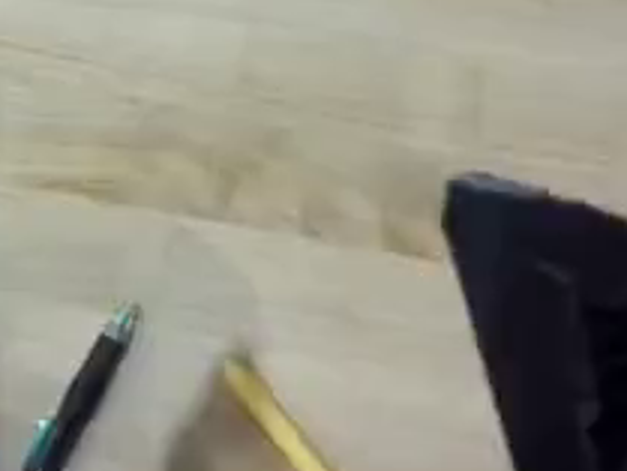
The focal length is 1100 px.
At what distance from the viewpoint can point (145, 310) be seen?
44.4 cm

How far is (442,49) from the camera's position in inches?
18.61

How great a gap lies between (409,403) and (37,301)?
0.502ft

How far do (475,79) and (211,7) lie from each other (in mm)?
118

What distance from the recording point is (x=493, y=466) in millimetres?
429

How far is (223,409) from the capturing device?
1.423 ft

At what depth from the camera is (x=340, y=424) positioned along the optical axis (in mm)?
433

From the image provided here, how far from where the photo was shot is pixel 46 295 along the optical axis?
0.445m

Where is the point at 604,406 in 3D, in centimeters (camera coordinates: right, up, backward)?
(3.4, -2.0, -13.7)

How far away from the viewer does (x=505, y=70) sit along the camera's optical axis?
47.0 centimetres

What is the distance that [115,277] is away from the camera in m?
0.447

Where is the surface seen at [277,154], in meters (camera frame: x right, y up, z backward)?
(-0.016, 0.034, -0.461)

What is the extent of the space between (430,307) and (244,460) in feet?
0.307

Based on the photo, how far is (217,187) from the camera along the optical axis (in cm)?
45.7

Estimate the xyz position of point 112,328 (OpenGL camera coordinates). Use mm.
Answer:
(-80, -37, -435)

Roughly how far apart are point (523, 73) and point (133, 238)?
0.177m
